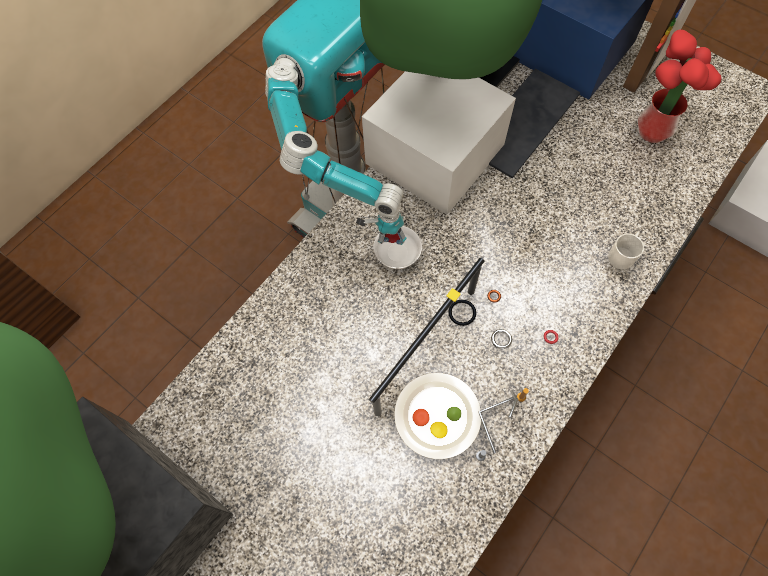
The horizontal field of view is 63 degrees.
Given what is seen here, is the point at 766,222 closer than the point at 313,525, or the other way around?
the point at 313,525

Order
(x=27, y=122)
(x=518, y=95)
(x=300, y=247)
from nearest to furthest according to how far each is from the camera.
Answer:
1. (x=300, y=247)
2. (x=518, y=95)
3. (x=27, y=122)

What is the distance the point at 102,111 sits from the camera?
10.798 ft

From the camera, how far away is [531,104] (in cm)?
235.3

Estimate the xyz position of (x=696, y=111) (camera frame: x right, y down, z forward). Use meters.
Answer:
(1.163, -0.657, 2.344)

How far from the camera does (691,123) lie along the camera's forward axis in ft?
7.62

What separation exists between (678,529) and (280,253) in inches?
86.54

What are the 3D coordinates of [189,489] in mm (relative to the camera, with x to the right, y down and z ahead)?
(-483, 501, 1564)

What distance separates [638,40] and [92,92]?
2567 millimetres

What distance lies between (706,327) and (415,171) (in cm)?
179.0

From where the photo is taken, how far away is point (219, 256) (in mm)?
3205

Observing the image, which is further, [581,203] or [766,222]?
[766,222]

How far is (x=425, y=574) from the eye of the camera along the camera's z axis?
1.72 m

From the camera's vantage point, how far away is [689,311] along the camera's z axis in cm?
303.3

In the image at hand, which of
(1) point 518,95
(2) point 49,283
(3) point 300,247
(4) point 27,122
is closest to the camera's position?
(3) point 300,247

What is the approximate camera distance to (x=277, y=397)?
6.336 ft

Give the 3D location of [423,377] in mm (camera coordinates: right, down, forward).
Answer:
(121, 274, 1930)

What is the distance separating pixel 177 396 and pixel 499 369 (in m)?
1.00

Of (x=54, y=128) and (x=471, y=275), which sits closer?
(x=471, y=275)

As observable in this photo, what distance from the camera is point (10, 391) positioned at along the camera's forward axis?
2.947 ft

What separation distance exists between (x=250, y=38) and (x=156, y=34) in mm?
666

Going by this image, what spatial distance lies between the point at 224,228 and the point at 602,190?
1.92m

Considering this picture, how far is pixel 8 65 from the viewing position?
8.956 feet
